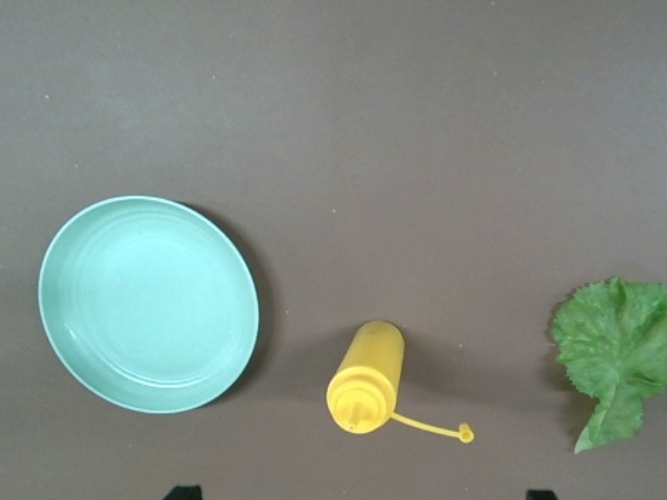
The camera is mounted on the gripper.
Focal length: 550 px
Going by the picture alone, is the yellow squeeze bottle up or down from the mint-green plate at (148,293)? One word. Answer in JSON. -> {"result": "down"}
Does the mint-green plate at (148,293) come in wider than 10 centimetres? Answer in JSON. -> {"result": true}
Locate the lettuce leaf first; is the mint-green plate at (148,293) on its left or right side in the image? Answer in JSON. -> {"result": "left"}
